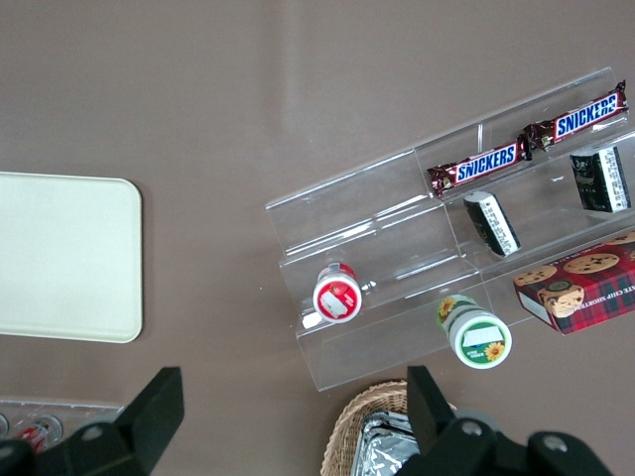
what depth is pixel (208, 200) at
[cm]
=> About 58 cm from the camera.
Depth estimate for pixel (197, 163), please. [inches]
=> Close to 23 in.
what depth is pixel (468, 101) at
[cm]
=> Somewhere near 55 cm.
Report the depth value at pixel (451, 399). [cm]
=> Around 61 cm.
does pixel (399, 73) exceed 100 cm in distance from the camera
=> No
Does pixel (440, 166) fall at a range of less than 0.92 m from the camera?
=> Yes
